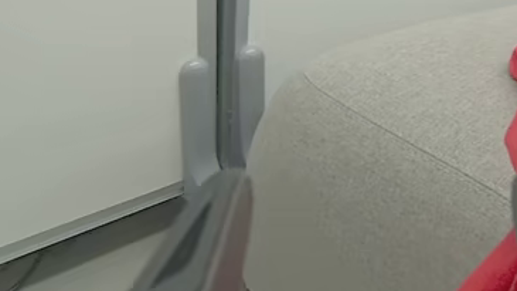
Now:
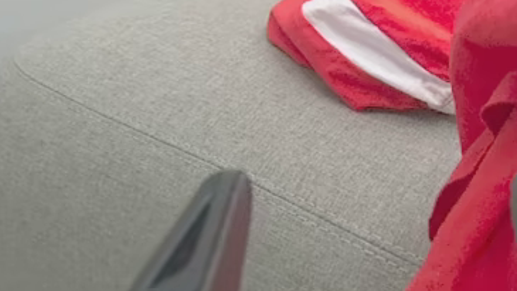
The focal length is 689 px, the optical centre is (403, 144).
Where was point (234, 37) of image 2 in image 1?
[481, 69]
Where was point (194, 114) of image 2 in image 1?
[447, 129]
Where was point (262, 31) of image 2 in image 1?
[505, 67]
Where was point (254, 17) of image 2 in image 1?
[498, 54]
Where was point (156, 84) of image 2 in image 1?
[417, 102]
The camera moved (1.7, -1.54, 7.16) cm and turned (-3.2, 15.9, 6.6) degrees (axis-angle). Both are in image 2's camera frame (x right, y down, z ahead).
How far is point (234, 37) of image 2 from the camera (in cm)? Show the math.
Match in image 1: (481, 69)
Lens distortion: small
With the camera's turn undone = (481, 69) rotated by (3.2, -15.9, -6.6) degrees = (277, 31)
Parallax in x = 277 − 234 = 43 px
Pixels from centre = 277 − 403 = -126 px
Depth = (focal length × move right − pixels from centre × move ahead) / parallax = (689 × 1.7 − (-126) × 7.16) / 43 = (1171.3 − (-902.16)) / 43 = 2073.46 / 43 = 48.2 cm
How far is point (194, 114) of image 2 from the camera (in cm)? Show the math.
Match in image 1: (447, 129)
Lens distortion: small
With the camera's turn undone = (447, 129) rotated by (3.2, -15.9, -6.6) degrees = (249, 96)
Parallax in x = 249 − 194 = 55 px
Pixels from centre = 249 − 403 = -154 px
Depth = (focal length × move right − pixels from centre × move ahead) / parallax = (689 × 1.7 − (-154) × 7.16) / 55 = (1171.3 − (-1102.64)) / 55 = 2273.94 / 55 = 41.3 cm
